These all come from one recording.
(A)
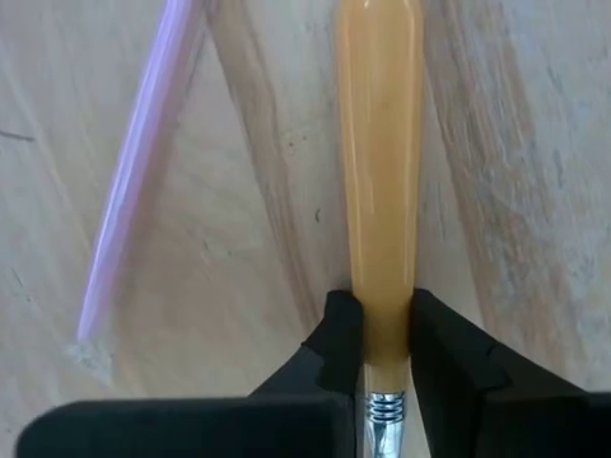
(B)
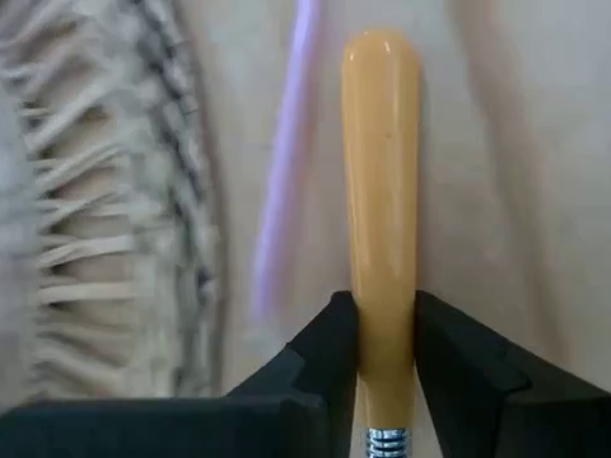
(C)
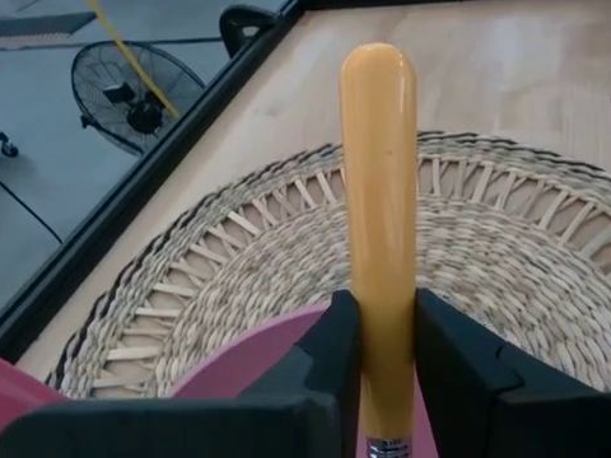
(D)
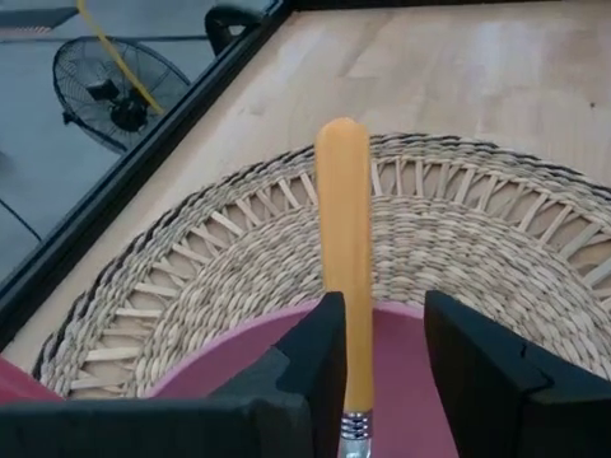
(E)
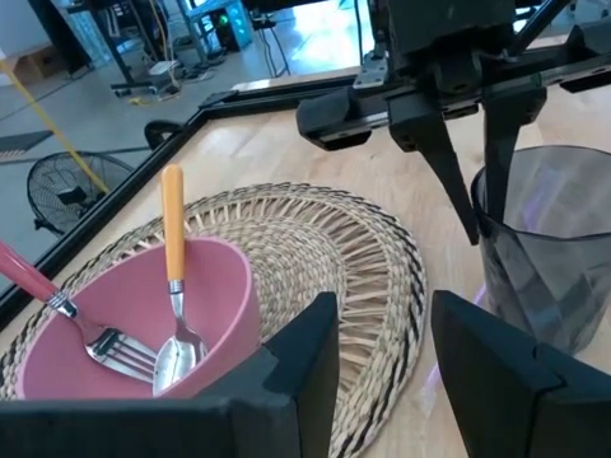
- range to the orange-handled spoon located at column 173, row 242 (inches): 12.6
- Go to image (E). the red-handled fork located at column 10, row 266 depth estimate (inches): 11.4
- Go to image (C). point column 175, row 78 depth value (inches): 57.3
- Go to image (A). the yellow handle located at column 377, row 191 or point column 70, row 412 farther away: yellow handle located at column 377, row 191
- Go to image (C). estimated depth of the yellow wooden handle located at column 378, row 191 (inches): 3.5
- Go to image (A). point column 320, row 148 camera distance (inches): 3.3
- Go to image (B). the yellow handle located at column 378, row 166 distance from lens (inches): 3.2
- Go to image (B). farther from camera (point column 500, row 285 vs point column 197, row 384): point column 197, row 384
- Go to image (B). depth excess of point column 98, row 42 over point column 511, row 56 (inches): 1.1
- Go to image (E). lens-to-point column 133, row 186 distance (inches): 24.0
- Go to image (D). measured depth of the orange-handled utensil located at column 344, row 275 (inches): 4.6
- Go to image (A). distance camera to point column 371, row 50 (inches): 3.0
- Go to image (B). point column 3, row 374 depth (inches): 5.2
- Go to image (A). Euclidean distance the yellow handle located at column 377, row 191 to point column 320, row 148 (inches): 0.6
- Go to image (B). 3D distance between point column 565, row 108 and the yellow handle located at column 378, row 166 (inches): 1.7
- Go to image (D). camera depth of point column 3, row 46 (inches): 138.7
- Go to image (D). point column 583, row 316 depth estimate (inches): 7.4
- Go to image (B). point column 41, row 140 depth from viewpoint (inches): 4.8
